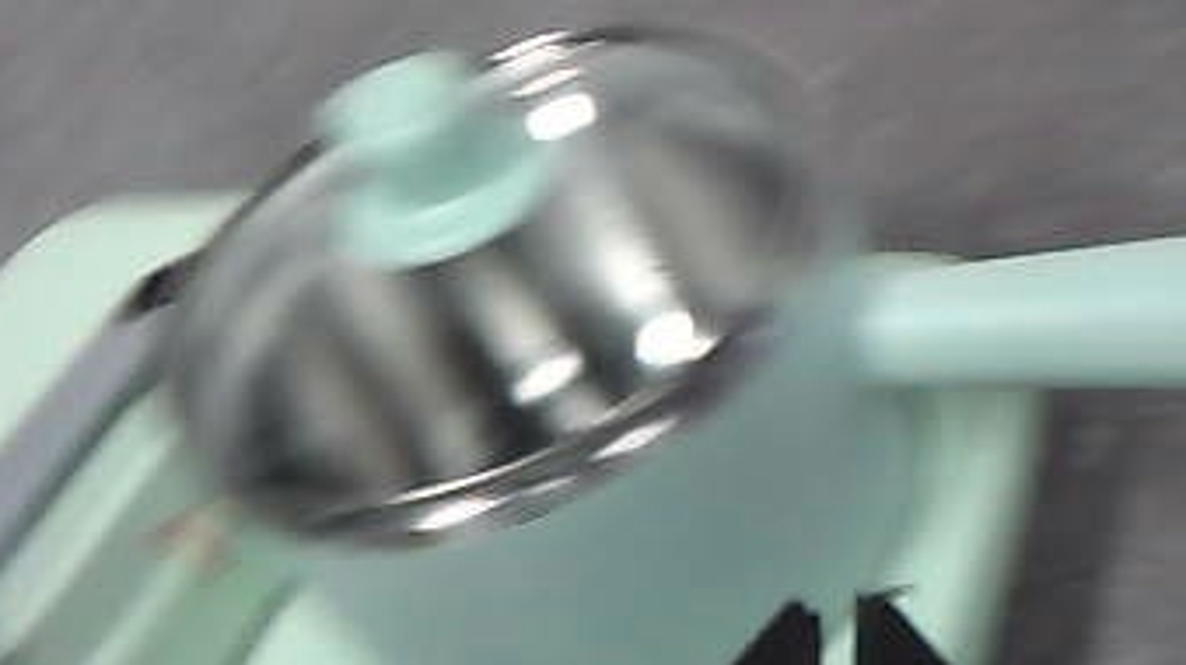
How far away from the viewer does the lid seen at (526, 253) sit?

33.1 centimetres.

